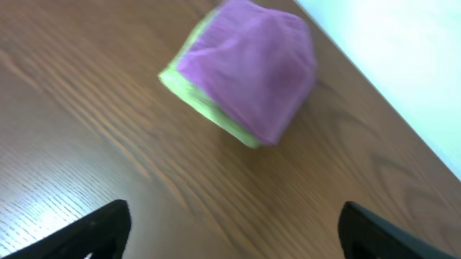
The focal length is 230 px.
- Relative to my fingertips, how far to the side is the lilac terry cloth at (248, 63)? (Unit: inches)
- Estimate: 0.8 inches right.
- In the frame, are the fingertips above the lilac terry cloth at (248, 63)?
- No.
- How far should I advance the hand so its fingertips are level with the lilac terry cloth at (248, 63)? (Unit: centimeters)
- Looks like 21.3 centimeters.
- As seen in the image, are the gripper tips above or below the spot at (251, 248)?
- The gripper tips appear above the spot at (251, 248) in the image.
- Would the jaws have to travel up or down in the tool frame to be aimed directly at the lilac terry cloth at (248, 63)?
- Move up.
